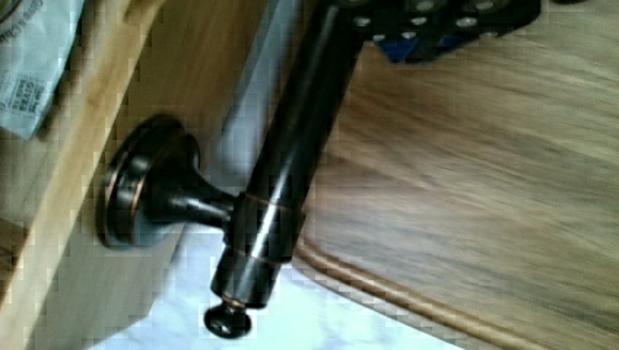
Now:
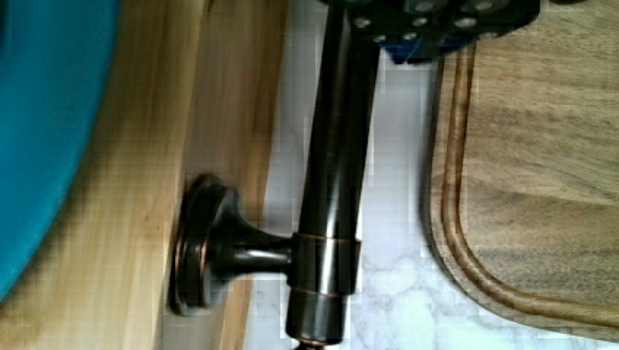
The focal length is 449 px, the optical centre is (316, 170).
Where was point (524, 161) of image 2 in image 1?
[356, 129]
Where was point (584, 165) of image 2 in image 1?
[410, 145]
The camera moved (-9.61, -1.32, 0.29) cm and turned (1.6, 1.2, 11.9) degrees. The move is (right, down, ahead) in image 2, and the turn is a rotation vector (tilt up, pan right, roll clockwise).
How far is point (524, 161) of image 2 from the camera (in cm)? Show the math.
Match in image 1: (356, 129)
Lens distortion: small
Without the rotation = (356, 129) rotated by (-1.6, -1.2, -11.9) degrees = (339, 135)
Disparity in x = 339 - 524 = -185 px
Pixels from centre = 339 - 316 = 23 px
Depth = (focal length * move right - pixels from centre * move ahead) / disparity = (449 * (-9.61) - 23 * 0.29) / (-185) = (-4314.89 - 6.67) / (-185) = -4321.56 / (-185) = 23.4 cm
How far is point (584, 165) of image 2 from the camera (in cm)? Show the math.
Match in image 1: (410, 145)
Lens distortion: small
Without the rotation = (410, 145) rotated by (-1.6, -1.2, -11.9) degrees = (394, 140)
Disparity in x = 394 - 584 = -190 px
Pixels from centre = 394 - 316 = 78 px
Depth = (focal length * move right - pixels from centre * move ahead) / disparity = (449 * (-9.61) - 78 * 0.29) / (-190) = (-4314.89 - 22.62) / (-190) = -4337.51 / (-190) = 22.8 cm
